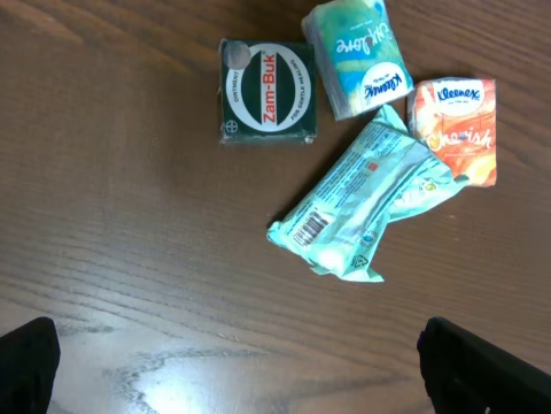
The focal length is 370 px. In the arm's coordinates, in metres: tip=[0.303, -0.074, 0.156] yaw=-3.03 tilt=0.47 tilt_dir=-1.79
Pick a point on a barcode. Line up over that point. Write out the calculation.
Barcode: pixel (317, 223)
Spot straight below the gripper: (196, 253)
Error right in the picture ≈ 0.077 m
Error up in the picture ≈ 0.023 m
Picture right, in the arm's axes = (cos(yaw), sin(yaw)) = (cos(-3.03), sin(-3.03)) = (-0.994, -0.111)
Picture up, in the arm's axes = (-sin(yaw), cos(yaw)) = (0.111, -0.994)
Move = error right × picture right + error up × picture up = 0.077 × (-0.994, -0.111) + 0.023 × (0.111, -0.994) = (-0.074, -0.031) m
Goal = tip + move = (0.303, -0.074) + (-0.074, -0.031) = (0.229, -0.105) m
Length of the move = √((-0.074)² + (-0.031)²) = 0.080 m
Lined up to begin with (within 0.02 m)? 0.080 ≥ 0.02, so no
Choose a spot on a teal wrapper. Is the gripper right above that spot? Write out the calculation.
Teal wrapper: pixel (388, 182)
Spot straight below the gripper: (196, 253)
Error right in the picture ≈ 0.121 m
Error up in the picture ≈ 0.050 m
Picture right, in the arm's axes = (cos(yaw), sin(yaw)) = (cos(-3.03), sin(-3.03)) = (-0.994, -0.111)
Picture up, in the arm's axes = (-sin(yaw), cos(yaw)) = (0.111, -0.994)
Move = error right × picture right + error up × picture up = 0.121 × (-0.994, -0.111) + 0.050 × (0.111, -0.994) = (-0.115, -0.063) m
Goal = tip + move = (0.303, -0.074) + (-0.115, -0.063) = (0.188, -0.137) m
Length of the move = √((-0.115)² + (-0.063)²) = 0.131 m
Lined up (within 0.02 m)? 0.131 ≥ 0.02, so no
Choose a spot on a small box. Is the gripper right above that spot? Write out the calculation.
Small box: pixel (269, 68)
Spot straight below the gripper: (196, 253)
Error right in the picture ≈ 0.044 m
Error up in the picture ≈ 0.121 m
Picture right, in the arm's axes = (cos(yaw), sin(yaw)) = (cos(-3.03), sin(-3.03)) = (-0.994, -0.111)
Picture up, in the arm's axes = (-sin(yaw), cos(yaw)) = (0.111, -0.994)
Move = error right × picture right + error up × picture up = 0.044 × (-0.994, -0.111) + 0.121 × (0.111, -0.994) = (-0.030, -0.125) m
Goal = tip + move = (0.303, -0.074) + (-0.030, -0.125) = (0.273, -0.199) m
Length of the move = √((-0.030)² + (-0.125)²) = 0.129 m
Lined up (within 0.02 m)? 0.129 ≥ 0.02, so no
